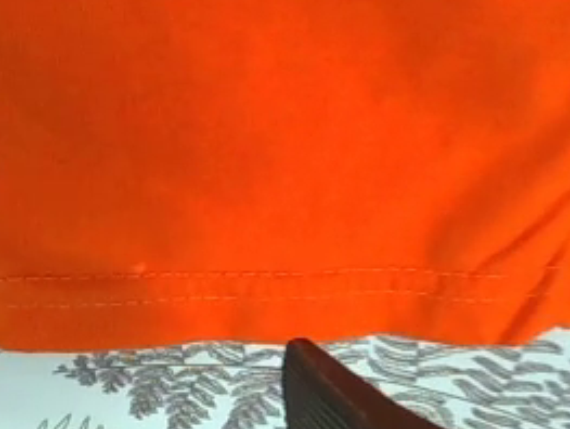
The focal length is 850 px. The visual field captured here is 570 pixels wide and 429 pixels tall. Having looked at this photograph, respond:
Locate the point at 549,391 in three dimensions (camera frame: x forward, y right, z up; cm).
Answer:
(23.5, 6.8, -4.7)

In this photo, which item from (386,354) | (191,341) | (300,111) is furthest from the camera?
(386,354)

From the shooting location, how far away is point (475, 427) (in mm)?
236

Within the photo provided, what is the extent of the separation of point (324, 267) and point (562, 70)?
0.202 feet

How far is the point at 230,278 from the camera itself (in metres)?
0.188

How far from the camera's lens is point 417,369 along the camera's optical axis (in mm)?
219

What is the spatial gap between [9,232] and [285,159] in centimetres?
5.8

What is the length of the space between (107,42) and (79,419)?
9.4cm

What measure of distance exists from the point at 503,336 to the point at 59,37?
12.2cm

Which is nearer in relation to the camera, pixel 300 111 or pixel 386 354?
pixel 300 111

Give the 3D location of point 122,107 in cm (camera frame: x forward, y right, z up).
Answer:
(16.2, -3.1, 2.1)

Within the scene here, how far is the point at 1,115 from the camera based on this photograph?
0.517 feet

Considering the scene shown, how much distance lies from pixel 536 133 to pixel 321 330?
6.2 centimetres

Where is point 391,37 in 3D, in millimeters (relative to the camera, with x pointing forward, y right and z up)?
(168, 19, 33)

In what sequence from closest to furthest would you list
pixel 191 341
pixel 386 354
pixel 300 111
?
pixel 300 111 < pixel 191 341 < pixel 386 354

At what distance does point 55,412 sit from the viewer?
0.646 feet

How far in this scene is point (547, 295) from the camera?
0.206m

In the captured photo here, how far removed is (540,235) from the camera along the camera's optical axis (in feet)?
0.653

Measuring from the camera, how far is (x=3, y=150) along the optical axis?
6.33 inches

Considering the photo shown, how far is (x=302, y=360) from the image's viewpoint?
0.138 m

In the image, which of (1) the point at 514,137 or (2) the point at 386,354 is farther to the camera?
(2) the point at 386,354

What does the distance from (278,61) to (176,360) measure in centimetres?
7.6

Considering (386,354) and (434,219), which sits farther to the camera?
(386,354)
